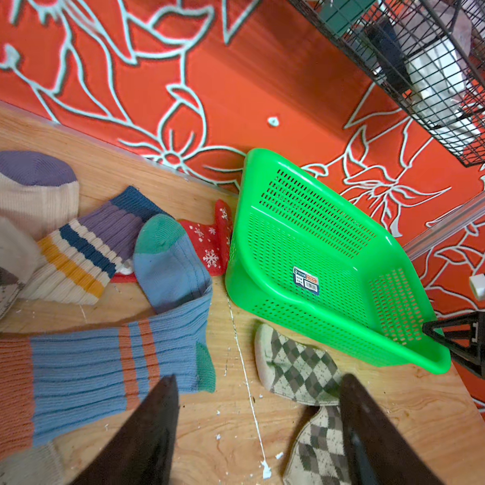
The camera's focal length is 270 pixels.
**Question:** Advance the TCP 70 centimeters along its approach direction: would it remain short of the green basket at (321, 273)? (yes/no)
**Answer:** no

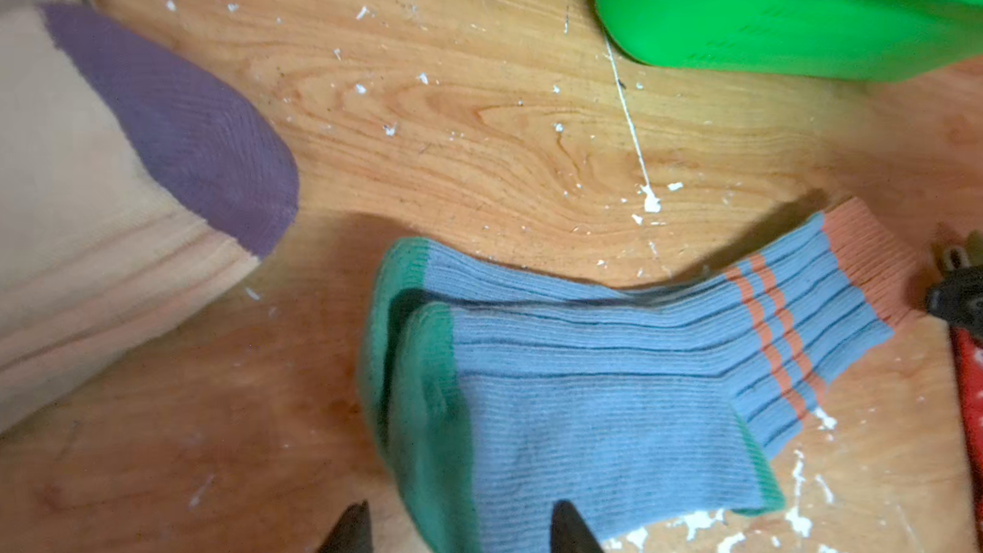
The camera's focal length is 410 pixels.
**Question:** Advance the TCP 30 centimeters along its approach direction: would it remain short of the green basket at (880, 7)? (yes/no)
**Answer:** no

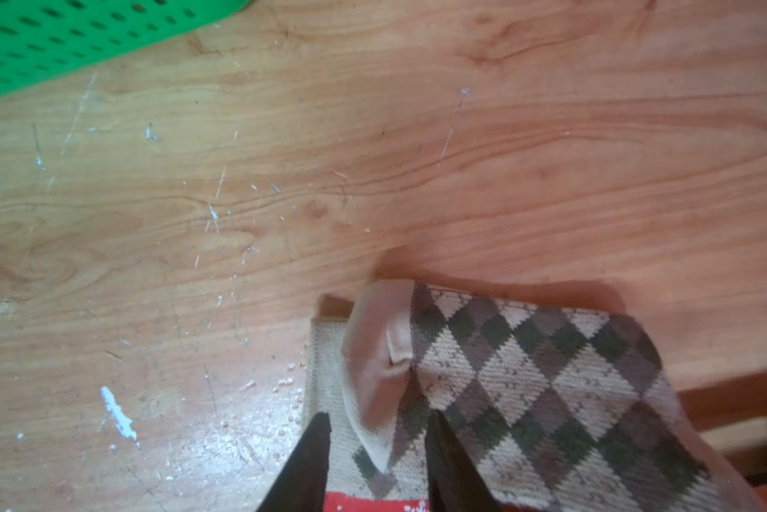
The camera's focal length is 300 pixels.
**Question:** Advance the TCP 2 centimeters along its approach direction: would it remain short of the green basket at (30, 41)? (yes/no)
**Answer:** yes

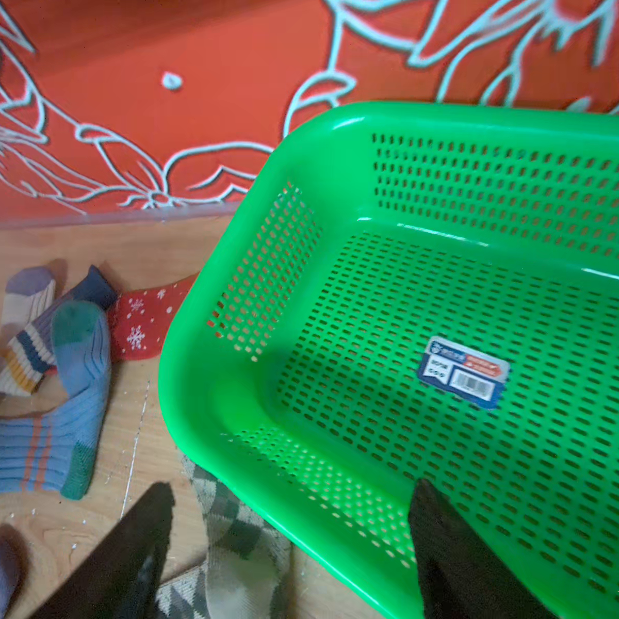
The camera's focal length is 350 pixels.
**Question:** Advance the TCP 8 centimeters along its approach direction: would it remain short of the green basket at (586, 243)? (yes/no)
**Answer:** yes

